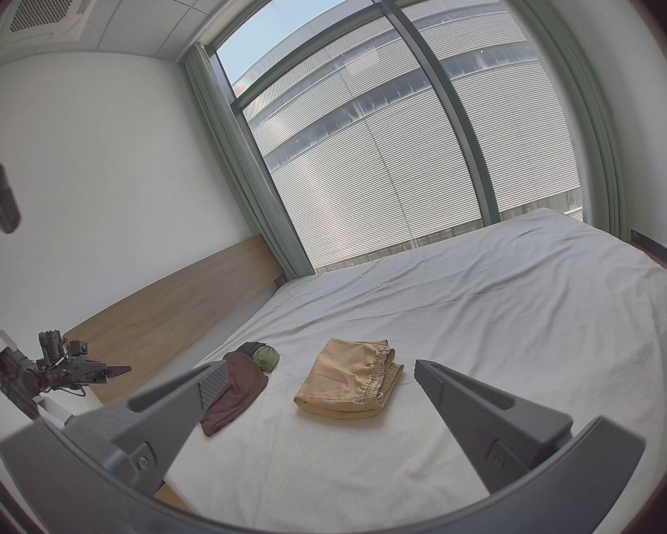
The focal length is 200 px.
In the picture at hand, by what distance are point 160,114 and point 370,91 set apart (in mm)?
1598

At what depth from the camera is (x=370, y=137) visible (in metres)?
1.216

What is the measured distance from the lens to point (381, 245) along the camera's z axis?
147.1 cm

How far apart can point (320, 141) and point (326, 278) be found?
3.266ft

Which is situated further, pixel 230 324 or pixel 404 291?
pixel 230 324

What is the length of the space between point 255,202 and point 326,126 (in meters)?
0.790

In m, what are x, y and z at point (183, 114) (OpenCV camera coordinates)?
(-1.269, -1.312, 1.185)

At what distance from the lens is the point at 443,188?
1.199 m

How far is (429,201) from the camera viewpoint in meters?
1.258

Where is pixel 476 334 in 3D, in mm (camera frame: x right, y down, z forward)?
(381, 178, 462)

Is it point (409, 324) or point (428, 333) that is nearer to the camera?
point (428, 333)

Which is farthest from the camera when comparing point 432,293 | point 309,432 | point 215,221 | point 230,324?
point 215,221

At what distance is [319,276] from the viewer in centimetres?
151.4

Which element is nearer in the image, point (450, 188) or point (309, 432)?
point (309, 432)

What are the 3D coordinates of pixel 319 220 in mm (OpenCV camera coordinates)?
(-108, -365, 1552)

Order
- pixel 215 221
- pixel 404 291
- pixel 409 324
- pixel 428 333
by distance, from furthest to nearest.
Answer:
pixel 215 221 → pixel 404 291 → pixel 409 324 → pixel 428 333

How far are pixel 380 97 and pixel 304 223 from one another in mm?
1087

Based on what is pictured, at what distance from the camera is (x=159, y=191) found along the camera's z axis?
38.19 inches

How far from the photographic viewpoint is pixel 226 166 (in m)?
1.439

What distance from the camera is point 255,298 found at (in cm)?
140.8

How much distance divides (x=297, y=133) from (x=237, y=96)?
789 mm

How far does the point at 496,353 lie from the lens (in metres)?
0.380

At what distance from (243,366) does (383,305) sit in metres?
0.597
